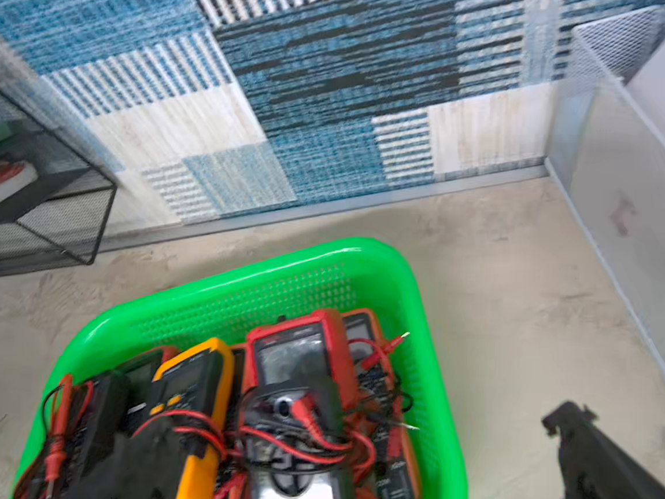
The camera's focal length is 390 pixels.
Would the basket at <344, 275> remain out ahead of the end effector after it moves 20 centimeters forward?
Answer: yes
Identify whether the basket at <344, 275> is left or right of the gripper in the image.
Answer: left
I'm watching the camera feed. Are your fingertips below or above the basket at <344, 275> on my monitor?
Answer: below
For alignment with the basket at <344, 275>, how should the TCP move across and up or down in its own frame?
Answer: 2.5 centimeters left and 14.9 centimeters down
